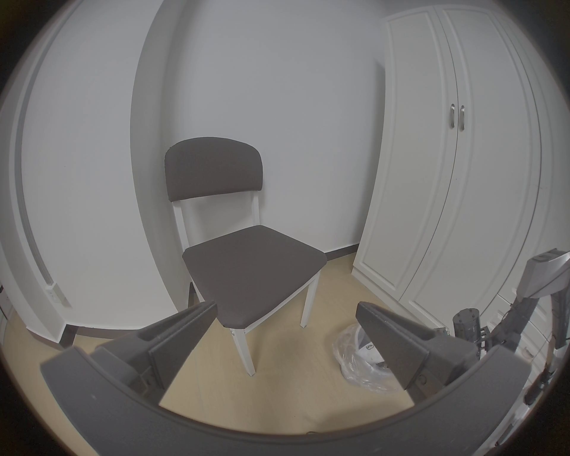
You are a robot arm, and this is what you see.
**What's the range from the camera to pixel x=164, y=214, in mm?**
approximately 538 millimetres

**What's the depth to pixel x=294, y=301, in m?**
approximately 0.842 metres

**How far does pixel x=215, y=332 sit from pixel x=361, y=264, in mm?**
approximately 961 millimetres

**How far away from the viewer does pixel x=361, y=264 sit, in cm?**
approximately 96.7 centimetres

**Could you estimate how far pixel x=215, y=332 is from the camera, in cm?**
approximately 61.4 centimetres

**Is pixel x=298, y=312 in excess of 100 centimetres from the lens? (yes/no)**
no

